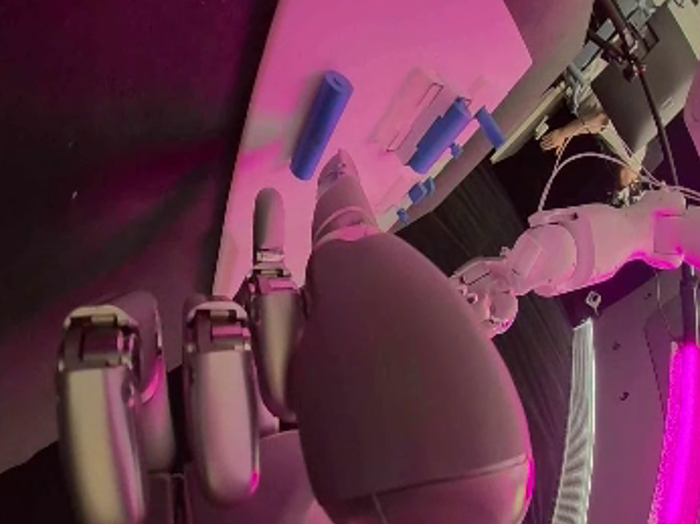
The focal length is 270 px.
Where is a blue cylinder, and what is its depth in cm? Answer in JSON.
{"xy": [334, 92], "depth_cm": 10.5}
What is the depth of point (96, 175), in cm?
7.9
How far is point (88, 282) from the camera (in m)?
0.111
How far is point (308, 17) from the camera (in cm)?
8.4
